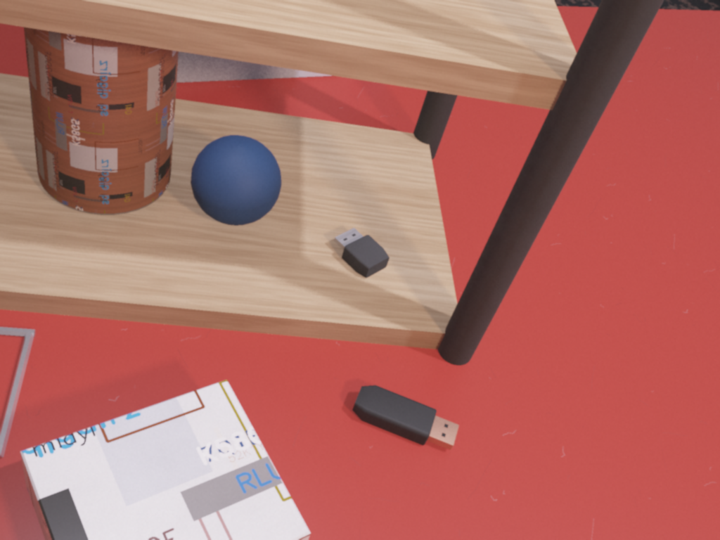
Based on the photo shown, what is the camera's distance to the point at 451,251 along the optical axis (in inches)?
18.09

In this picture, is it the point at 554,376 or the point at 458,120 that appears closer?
the point at 554,376

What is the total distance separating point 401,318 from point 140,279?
12.8cm

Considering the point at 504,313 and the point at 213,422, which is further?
the point at 504,313

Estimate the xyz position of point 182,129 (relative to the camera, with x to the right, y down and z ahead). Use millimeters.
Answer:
(-102, -81, 460)

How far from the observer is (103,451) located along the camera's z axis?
0.30 metres

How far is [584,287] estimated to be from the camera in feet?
1.52

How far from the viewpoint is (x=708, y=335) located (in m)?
0.46

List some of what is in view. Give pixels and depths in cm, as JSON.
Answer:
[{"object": "plug", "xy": [403, 417], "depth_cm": 36.3}]

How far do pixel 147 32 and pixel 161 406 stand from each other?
14.3 cm

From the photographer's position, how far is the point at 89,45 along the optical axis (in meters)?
0.33

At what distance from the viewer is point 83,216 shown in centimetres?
39.8

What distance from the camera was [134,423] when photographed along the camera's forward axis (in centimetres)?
31.1

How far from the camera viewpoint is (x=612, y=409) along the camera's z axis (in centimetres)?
40.6

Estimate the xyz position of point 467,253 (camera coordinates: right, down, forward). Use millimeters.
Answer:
(62, -10, 461)

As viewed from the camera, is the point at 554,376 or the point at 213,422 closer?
the point at 213,422

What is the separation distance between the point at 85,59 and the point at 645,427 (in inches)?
12.39

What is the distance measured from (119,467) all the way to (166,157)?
16.5 cm
